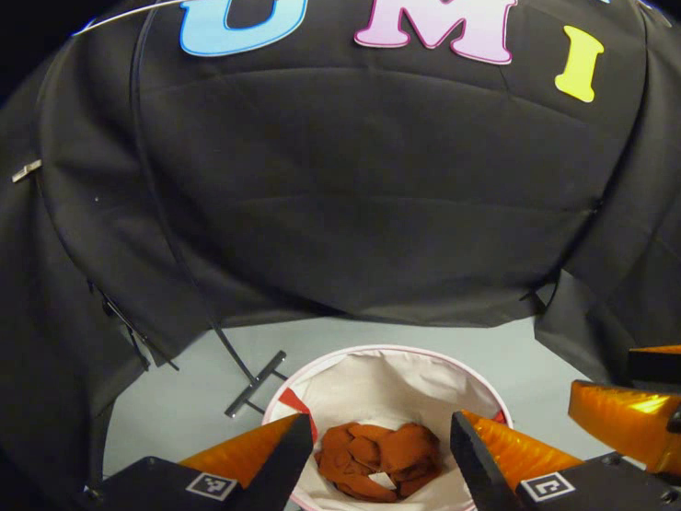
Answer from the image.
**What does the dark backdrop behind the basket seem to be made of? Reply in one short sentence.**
It seems to be made of black fabric.

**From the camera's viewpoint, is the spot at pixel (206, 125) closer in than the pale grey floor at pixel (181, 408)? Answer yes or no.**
Yes.

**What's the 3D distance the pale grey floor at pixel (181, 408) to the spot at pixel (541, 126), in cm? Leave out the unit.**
136.2

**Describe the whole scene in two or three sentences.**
A round, white-lined container holding a crumpled rusty-brown cloth sits on a pale grey surface. Dark material hangs around the back and sides, with large colourful letters fixed near the top. Orange and black gripper fingers reach in from the bottom and right edges.

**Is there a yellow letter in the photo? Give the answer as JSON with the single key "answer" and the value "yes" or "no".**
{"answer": "yes"}

